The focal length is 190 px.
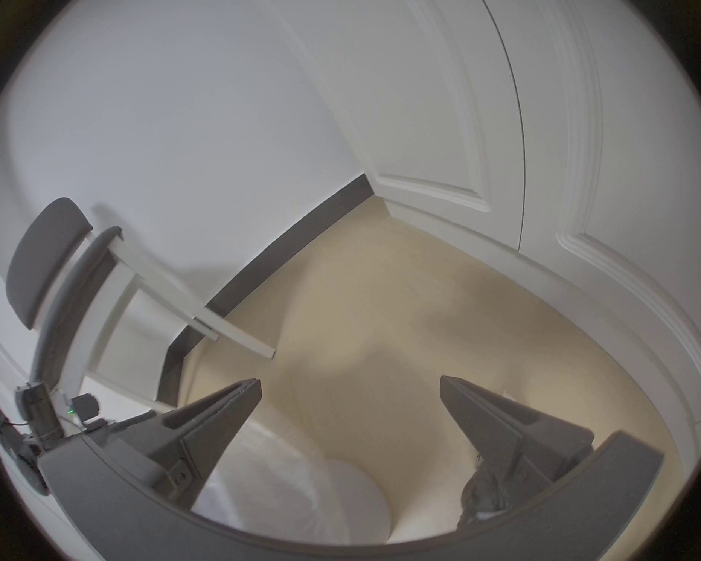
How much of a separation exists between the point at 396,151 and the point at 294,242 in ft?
1.63

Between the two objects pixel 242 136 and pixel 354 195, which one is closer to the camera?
pixel 242 136

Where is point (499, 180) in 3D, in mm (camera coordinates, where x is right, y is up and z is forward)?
(176, 119, 181)

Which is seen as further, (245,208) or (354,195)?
(354,195)

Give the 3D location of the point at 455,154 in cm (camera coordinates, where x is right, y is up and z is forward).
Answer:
(13.9, 16.6, 21.2)

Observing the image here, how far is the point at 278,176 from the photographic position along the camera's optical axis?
565 mm

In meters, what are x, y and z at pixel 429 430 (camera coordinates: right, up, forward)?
(0.112, -0.208, 0.219)

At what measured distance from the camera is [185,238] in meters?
0.52

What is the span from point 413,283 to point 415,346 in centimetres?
13.5

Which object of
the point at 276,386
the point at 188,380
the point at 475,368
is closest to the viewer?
the point at 475,368

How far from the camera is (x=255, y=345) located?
41.4 cm

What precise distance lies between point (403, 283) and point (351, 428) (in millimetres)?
292

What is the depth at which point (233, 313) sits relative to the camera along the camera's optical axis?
27.29 inches

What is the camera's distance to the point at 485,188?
209 millimetres

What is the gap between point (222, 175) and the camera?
487mm

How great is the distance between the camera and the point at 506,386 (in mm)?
202

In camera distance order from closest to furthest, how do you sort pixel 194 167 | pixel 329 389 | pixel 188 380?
pixel 329 389, pixel 194 167, pixel 188 380

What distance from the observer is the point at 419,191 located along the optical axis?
13.44 inches

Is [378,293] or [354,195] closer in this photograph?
[378,293]

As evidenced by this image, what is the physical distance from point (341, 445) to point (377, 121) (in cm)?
55.0

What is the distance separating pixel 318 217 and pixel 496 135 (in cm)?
61.7

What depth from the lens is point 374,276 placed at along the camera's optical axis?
0.46m

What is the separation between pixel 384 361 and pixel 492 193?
0.990 feet
